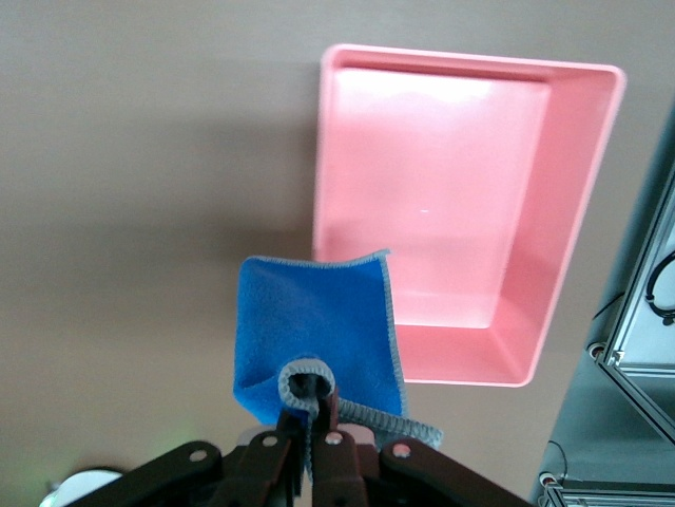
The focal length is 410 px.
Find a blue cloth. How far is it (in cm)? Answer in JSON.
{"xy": [316, 332], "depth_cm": 19.5}
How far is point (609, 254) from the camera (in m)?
0.491
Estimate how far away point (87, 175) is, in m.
0.452
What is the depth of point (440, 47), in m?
0.402
